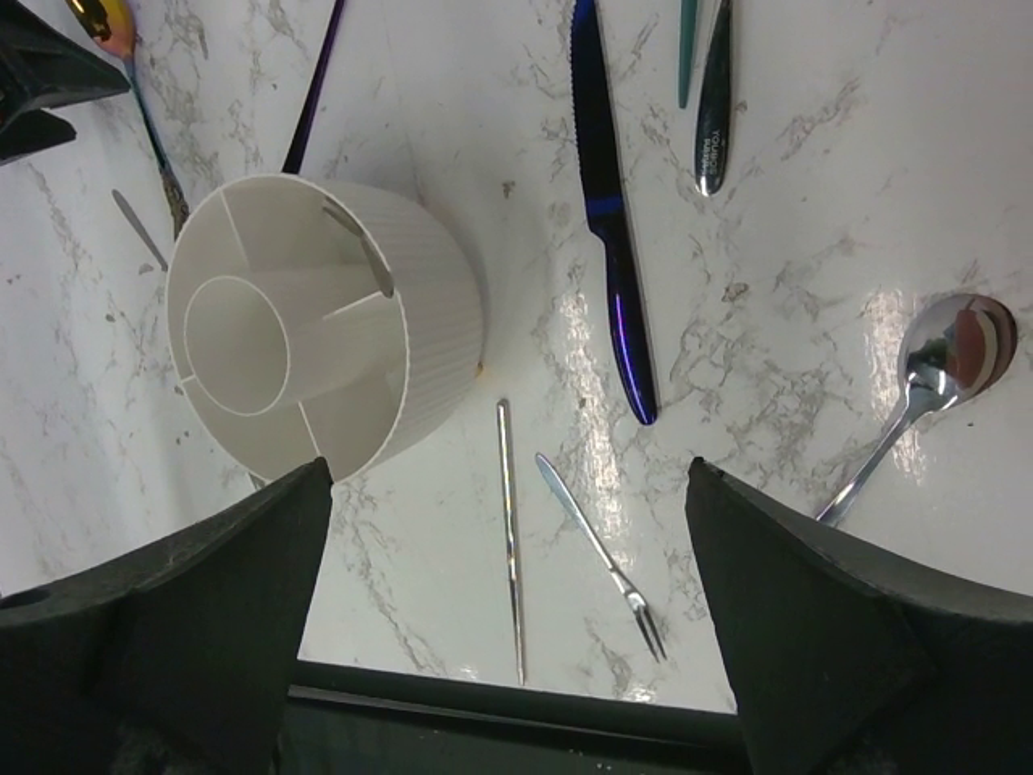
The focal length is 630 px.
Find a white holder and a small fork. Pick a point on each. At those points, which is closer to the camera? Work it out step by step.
White holder: at (428, 323), depth ≈ 27.6 cm
Small fork: at (606, 557), depth ≈ 35.5 cm
Depths: 27.6 < 35.5
Closer: white holder
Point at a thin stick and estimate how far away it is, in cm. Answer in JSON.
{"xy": [510, 533], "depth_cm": 37.6}
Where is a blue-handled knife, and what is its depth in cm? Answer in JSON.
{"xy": [610, 242], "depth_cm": 31.2}
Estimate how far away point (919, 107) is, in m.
0.25
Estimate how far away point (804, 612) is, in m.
0.09
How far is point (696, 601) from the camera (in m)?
0.34
